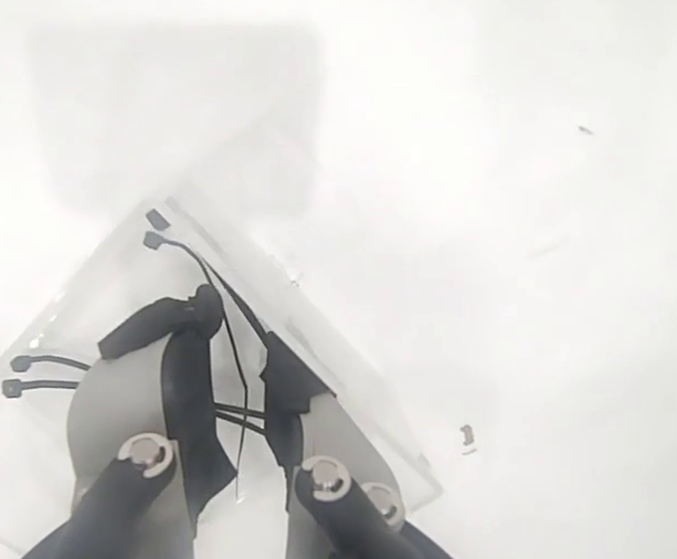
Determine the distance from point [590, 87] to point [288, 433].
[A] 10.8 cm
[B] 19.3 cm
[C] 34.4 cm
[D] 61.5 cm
[A]
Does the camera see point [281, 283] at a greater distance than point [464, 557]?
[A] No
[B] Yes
[A]
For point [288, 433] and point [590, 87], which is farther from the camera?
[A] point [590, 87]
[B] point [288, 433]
[A]
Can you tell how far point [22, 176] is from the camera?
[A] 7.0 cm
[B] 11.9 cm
[B]
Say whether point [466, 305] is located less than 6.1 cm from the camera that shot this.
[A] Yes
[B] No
[B]
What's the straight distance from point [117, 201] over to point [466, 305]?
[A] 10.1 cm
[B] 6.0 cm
[A]
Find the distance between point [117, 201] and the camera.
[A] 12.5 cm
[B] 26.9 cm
[A]
